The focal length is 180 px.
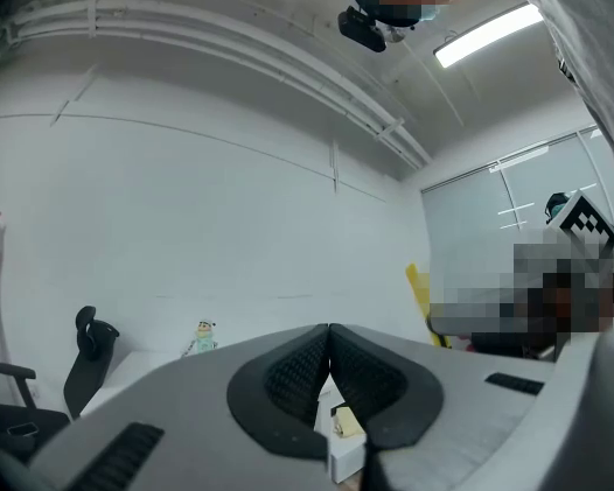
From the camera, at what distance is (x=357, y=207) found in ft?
5.492

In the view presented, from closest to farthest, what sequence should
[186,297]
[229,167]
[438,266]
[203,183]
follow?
[186,297] < [203,183] < [229,167] < [438,266]

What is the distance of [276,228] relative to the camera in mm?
1197

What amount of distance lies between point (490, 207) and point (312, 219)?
185.0 cm

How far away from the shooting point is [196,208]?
95.4 cm

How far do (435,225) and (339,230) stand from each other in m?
1.304

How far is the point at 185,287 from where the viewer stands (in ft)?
2.803

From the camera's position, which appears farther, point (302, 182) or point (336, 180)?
point (336, 180)

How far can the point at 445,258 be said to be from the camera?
5.355 feet

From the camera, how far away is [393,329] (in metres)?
1.611

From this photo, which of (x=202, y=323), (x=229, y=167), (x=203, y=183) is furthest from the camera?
(x=229, y=167)

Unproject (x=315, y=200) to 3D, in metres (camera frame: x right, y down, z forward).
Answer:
(0.069, -0.376, 1.421)

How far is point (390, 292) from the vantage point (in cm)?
168.8

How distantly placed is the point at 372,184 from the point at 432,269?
124.3 centimetres

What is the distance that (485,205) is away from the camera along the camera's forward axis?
50.26 inches

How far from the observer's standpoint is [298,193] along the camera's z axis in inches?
53.00

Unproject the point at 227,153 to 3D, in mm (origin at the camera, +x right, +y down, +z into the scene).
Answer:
(-566, -633, 1101)

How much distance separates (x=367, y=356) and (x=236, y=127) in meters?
1.580

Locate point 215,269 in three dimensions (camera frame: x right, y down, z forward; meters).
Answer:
(-0.523, 0.140, 0.958)

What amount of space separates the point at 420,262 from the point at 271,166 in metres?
1.938

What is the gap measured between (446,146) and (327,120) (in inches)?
62.13

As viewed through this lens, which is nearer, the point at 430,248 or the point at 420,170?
the point at 430,248

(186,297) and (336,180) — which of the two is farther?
(336,180)
